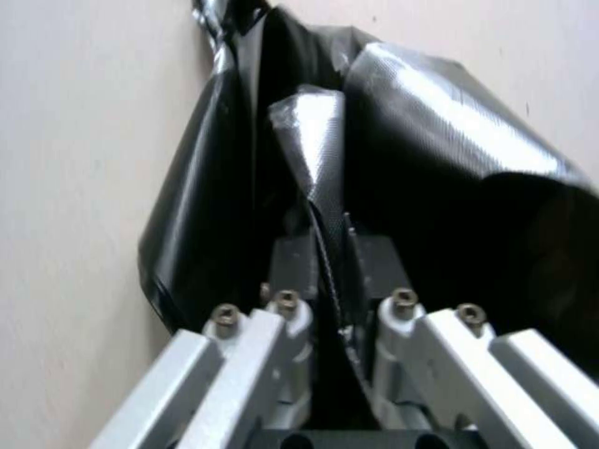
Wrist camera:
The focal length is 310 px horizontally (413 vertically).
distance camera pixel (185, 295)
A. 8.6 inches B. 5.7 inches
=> B.
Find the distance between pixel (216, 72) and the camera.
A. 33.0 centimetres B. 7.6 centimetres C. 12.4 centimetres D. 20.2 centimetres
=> D.
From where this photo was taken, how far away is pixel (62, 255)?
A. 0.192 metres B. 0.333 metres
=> A.
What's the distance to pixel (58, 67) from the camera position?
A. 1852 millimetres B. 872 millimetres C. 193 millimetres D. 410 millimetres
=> C.
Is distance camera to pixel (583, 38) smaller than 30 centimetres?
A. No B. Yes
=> A.
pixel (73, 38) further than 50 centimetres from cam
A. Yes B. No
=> B.
